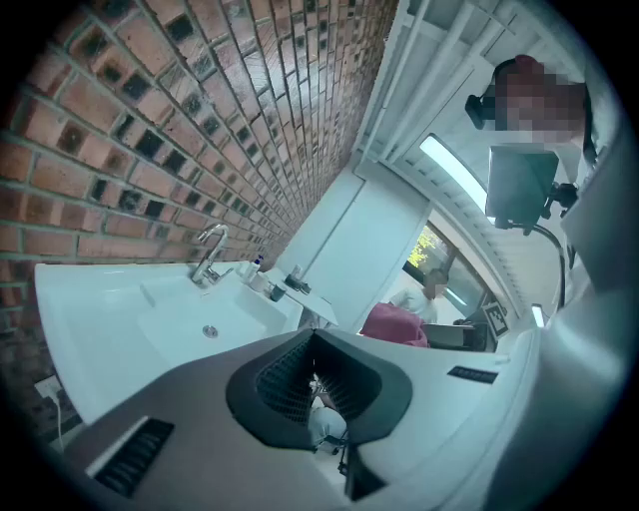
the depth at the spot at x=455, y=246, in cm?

Depth: 224.7 centimetres.

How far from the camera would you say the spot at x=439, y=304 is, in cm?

The depth is 221.9 centimetres.

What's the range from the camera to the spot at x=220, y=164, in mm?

It's about 361 millimetres away.

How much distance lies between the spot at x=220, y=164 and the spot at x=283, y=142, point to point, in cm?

~30.4 centimetres

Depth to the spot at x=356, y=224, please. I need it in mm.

Estimated at 1903 millimetres.

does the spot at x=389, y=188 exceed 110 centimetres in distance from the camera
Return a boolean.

true

